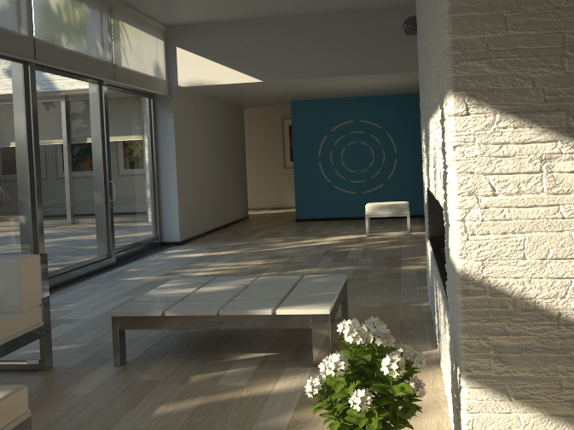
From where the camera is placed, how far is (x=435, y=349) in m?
4.32

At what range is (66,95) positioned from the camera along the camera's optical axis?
7.55 meters

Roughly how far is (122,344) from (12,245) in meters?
2.47

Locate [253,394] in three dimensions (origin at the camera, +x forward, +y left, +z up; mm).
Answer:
(3628, 159, -850)

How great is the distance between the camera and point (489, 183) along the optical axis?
234 cm

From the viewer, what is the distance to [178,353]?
4.47m

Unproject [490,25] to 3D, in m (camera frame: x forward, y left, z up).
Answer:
(2.30, -0.62, 0.58)

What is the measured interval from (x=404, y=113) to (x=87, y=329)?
9145mm

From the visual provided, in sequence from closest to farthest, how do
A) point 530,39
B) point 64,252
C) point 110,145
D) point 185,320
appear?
point 530,39 < point 185,320 < point 64,252 < point 110,145

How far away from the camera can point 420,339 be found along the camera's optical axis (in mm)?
4561

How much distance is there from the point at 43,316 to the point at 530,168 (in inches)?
114

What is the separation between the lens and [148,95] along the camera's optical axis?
10301mm

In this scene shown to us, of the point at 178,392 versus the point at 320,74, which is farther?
the point at 320,74

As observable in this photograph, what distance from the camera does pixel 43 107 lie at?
23.2 feet

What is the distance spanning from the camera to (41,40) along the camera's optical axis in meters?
6.72

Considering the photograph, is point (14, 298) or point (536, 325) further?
point (14, 298)

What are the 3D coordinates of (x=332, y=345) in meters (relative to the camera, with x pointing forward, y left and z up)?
(4.50, -0.27, -0.77)

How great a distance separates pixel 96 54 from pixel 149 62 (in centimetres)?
172

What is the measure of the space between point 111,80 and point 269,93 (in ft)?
13.3

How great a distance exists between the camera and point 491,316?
2372 mm

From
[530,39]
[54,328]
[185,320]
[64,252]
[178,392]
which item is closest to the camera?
[530,39]

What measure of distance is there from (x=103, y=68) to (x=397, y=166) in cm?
663

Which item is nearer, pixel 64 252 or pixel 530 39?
pixel 530 39
